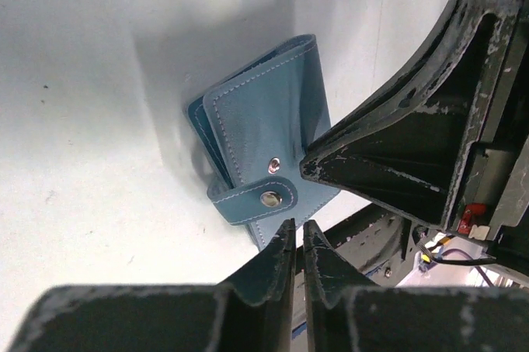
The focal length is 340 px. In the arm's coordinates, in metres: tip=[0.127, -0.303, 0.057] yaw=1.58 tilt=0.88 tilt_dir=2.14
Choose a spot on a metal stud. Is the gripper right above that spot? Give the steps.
Metal stud: pixel (274, 164)
Going straight down, the gripper lands at: (267, 212)
Offset right in the picture ≈ 0.014 m
Offset up in the picture ≈ 0.018 m
Picture right, in the arm's axes = (cos(yaw), sin(yaw)) = (cos(1.58), sin(1.58)) = (-0.009, 1.000)
Picture up, in the arm's axes = (-sin(yaw), cos(yaw)) = (-1.000, -0.009)
Move = offset right × picture right + offset up × picture up = 0.014 × (-0.009, 1.000) + 0.018 × (-1.000, -0.009) = (-0.018, 0.014) m
Target = tip + move = (0.127, -0.303) + (-0.018, 0.014) = (0.109, -0.289) m
Length of the move = √((-0.018)² + 0.014²) = 0.023 m
Lined up (within 0.02 m)? 0.023 ≥ 0.02, so no
